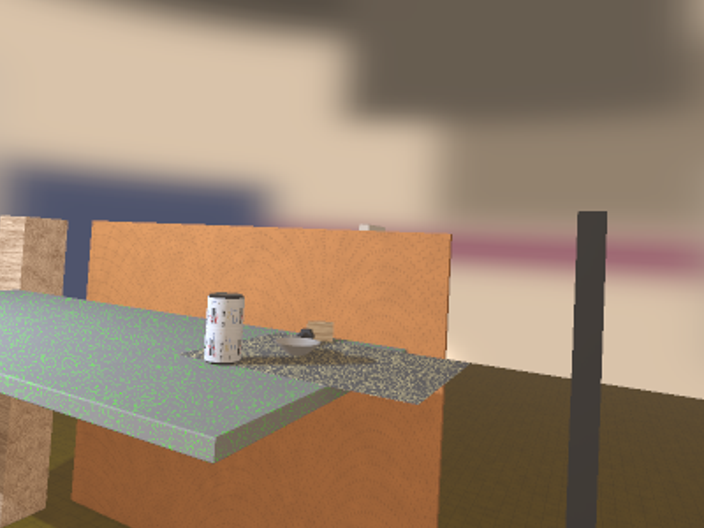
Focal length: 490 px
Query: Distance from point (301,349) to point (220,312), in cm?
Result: 18.9 cm
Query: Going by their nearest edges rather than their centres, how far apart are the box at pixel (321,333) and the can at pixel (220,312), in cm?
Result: 25.6 cm
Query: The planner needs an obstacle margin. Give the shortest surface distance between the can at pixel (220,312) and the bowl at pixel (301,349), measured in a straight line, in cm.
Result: 8.5 cm
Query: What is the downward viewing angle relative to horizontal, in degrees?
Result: 2°
